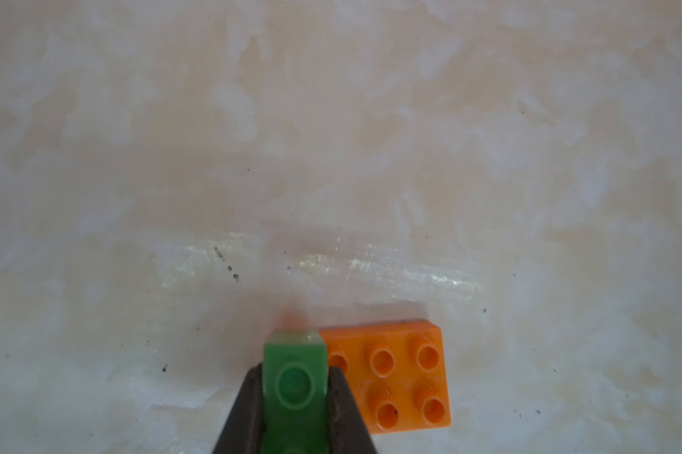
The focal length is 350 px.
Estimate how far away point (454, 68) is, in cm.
14.7
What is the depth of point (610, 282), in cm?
14.0
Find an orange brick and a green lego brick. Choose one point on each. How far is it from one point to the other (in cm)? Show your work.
Orange brick: pixel (388, 358), depth ~ 11.9 cm
Green lego brick: pixel (295, 352), depth ~ 7.8 cm
Gap across the image ~ 3.8 cm
Depth gap = 11.9 - 7.8 = 4.1 cm
Total distance = sqrt(gap across the image**2 + depth gap**2) = sqrt(3.8**2 + 4.1**2) = 5.6 cm
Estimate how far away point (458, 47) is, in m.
0.148
